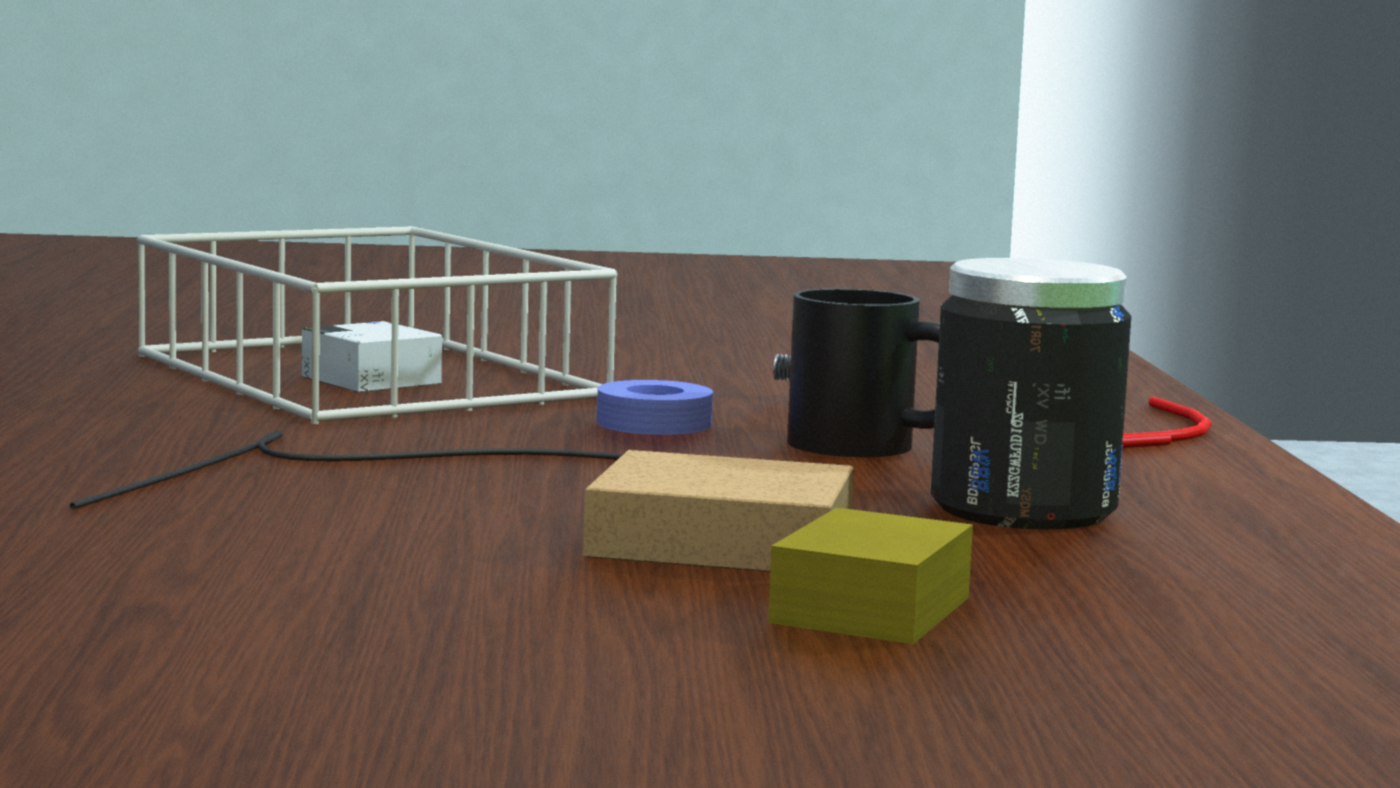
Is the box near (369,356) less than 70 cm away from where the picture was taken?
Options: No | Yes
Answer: No
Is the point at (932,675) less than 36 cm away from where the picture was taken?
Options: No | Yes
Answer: No
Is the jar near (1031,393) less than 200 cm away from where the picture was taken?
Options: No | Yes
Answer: Yes
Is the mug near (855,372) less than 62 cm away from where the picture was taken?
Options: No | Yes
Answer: No
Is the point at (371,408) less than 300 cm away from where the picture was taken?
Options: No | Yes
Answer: Yes
